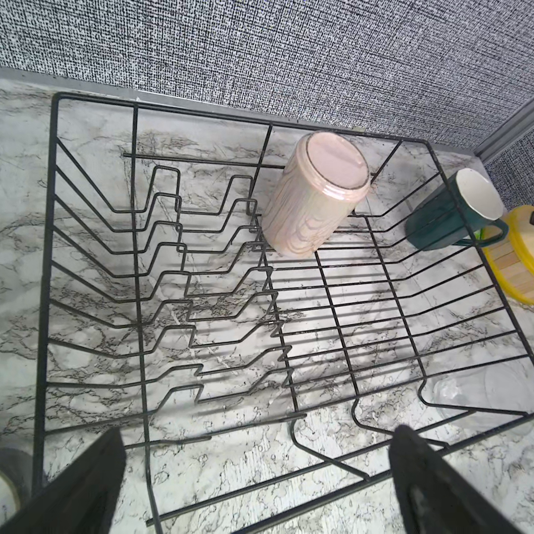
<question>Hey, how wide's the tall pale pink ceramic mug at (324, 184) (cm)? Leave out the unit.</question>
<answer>7.7</answer>
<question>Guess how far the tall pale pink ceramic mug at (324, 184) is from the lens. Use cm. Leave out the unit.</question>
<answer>27.7</answer>
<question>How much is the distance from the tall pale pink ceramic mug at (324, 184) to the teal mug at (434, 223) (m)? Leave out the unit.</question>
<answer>0.258</answer>
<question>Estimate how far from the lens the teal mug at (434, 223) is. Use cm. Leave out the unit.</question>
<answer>43.9</answer>
